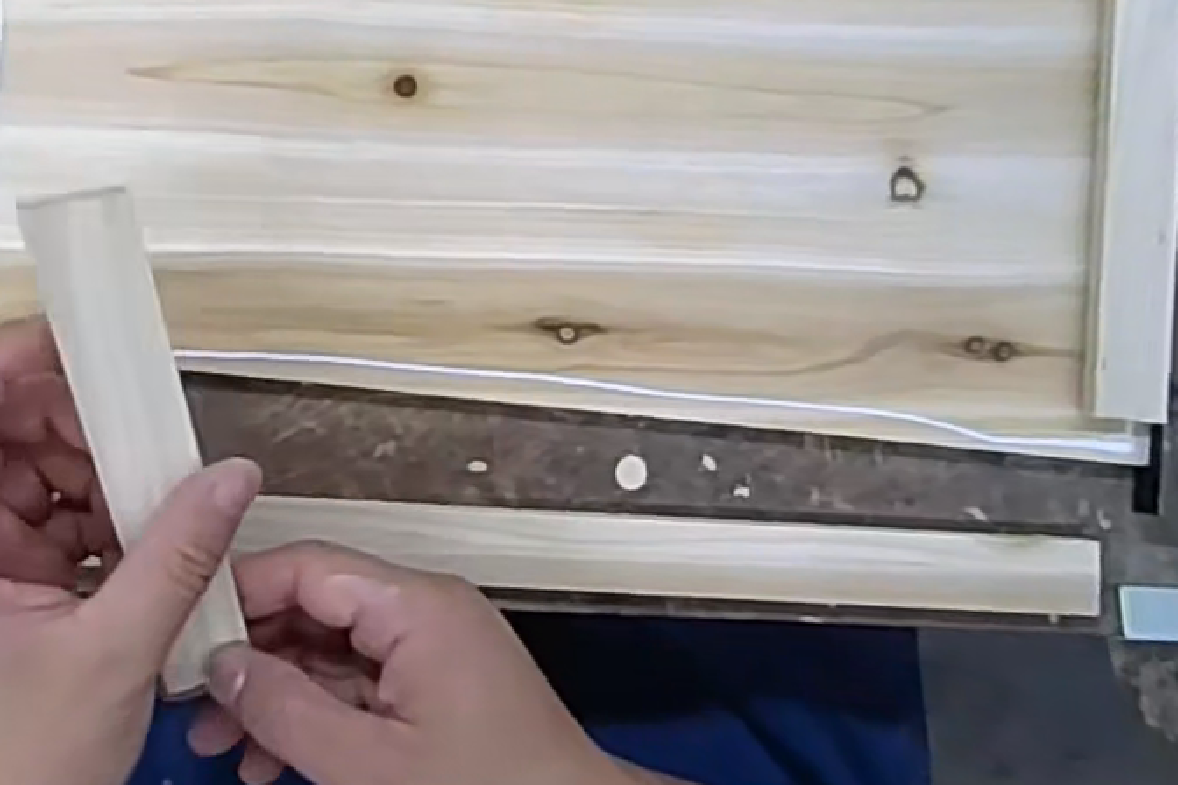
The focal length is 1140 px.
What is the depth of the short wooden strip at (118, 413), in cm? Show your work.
Edge pixels: (68, 193), (201, 693)
True size ~ 14.4 cm
Size in the image = sqrt((201 - 68)**2 + (693 - 193)**2) = 517 px
Depth = focal length * true size / size in the image = 1140 * 14.4 / 517 = 31.8 cm
